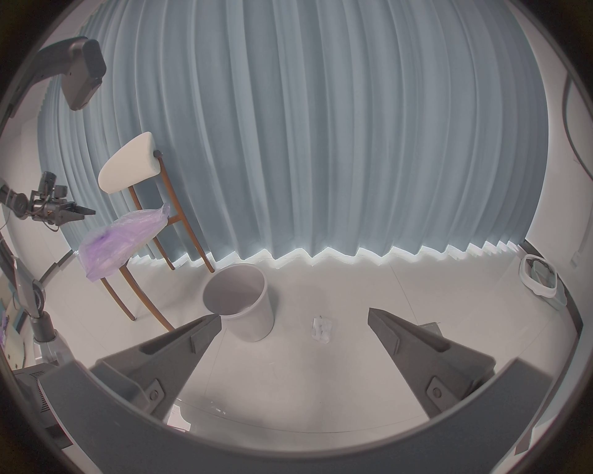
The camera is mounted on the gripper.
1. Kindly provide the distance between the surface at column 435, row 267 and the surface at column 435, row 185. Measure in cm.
~47.9 centimeters
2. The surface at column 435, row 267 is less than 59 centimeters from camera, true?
no
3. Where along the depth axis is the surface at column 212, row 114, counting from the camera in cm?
~51.9 centimeters
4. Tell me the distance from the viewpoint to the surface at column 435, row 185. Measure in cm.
~59.1 centimeters
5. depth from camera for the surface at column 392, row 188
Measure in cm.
~63.5 centimeters
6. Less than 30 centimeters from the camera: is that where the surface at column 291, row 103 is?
no
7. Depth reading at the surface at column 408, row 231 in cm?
~74.9 centimeters
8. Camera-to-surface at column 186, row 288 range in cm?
~75.4 centimeters
